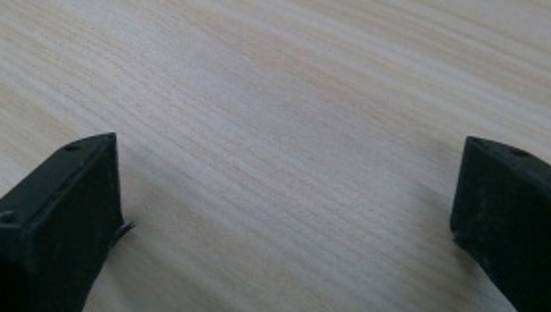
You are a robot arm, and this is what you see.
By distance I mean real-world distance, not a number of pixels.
Between the spot at (155, 226) and the spot at (346, 202), the distance is 1.8 in.
In this image, the depth of the spot at (397, 202) is roughly 4.3 in.
Depth-wise, the spot at (364, 54) exceeds the spot at (155, 226) by 1.0 in.
Looking at the spot at (506, 192) and the spot at (236, 196), the camera sits closer to the spot at (506, 192).
The spot at (346, 202) appears at a camera distance of 4.3 in.
